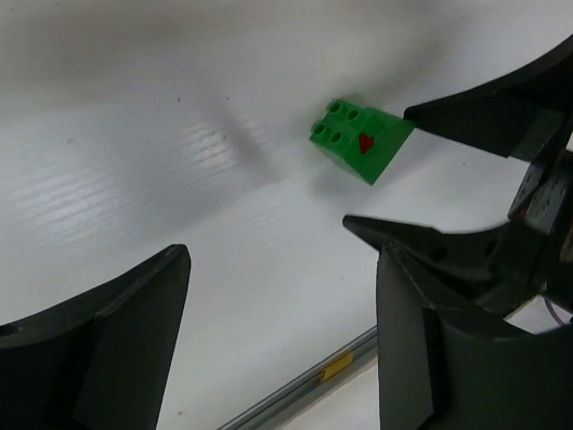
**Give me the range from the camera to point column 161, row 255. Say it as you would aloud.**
Thirteen centimetres.

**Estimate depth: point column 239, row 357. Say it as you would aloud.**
Thirty-two centimetres.

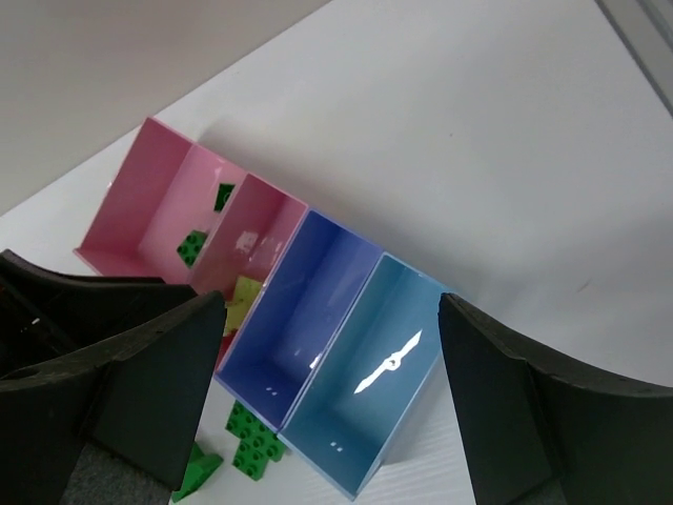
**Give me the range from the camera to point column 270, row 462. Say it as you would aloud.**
Forty centimetres.

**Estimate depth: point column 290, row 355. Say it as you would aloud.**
Forty centimetres.

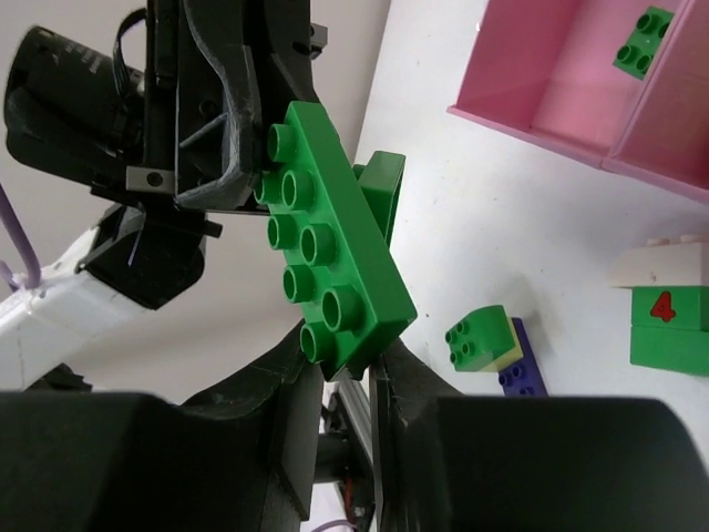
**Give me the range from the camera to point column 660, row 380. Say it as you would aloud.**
Twenty-two centimetres.

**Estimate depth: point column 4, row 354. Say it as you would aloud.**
Thirty centimetres.

